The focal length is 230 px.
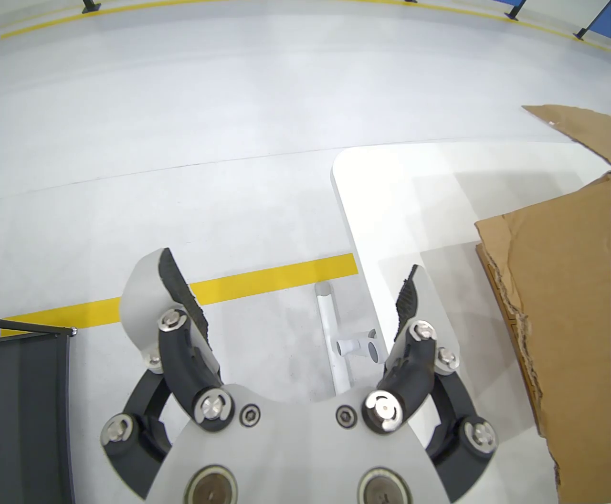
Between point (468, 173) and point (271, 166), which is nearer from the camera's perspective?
point (468, 173)

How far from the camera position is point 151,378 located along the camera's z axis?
0.277 ft

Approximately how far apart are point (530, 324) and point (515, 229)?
78 mm

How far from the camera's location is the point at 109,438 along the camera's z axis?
64mm

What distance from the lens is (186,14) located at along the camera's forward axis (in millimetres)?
1589

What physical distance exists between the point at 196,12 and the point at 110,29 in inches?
25.30

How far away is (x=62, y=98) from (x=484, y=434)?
2.096 meters

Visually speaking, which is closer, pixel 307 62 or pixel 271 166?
pixel 271 166

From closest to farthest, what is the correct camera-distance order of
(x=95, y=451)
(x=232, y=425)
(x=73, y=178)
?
1. (x=232, y=425)
2. (x=95, y=451)
3. (x=73, y=178)

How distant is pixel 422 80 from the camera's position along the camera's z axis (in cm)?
154.3

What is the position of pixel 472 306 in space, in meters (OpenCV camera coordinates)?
(0.215, 0.059, 0.272)

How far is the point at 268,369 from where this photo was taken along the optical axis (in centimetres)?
82.6

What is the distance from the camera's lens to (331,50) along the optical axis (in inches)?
61.53

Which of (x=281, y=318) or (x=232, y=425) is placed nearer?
(x=232, y=425)

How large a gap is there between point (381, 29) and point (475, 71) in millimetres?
827

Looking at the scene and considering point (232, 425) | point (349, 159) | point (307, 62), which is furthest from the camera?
point (307, 62)

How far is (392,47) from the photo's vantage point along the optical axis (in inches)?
65.30

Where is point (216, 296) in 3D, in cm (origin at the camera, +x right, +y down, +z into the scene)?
(-31.6, 15.3, 90.4)

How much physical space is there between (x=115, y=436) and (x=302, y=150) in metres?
1.308

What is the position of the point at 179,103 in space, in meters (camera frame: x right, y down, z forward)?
(-0.667, -0.878, 1.257)

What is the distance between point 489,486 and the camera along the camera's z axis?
200 millimetres

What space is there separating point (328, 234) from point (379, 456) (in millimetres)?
1015

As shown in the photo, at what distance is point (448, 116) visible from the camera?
143.6 centimetres
